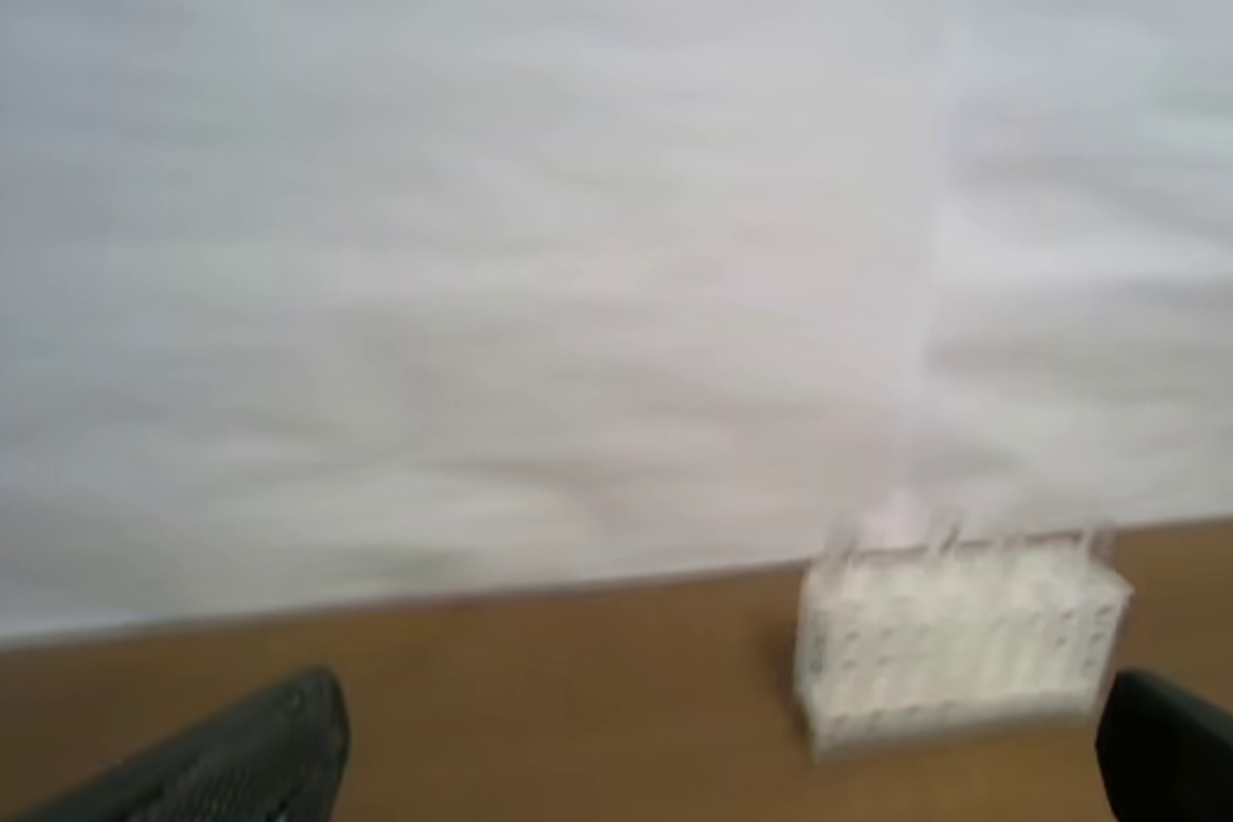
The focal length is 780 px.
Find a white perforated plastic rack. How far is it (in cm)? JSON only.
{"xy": [954, 632], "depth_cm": 43.5}
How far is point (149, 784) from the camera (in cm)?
6.7
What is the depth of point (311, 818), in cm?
9.0
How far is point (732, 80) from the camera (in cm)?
46.5
